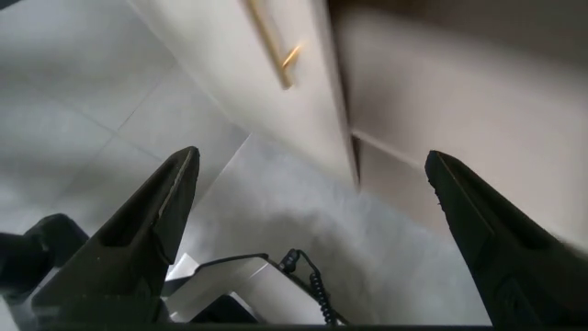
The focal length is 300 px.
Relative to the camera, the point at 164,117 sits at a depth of 740 mm.
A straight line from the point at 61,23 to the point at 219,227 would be 714 mm long.
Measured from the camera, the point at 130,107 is 664 mm away.
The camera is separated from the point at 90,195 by 708 mm.
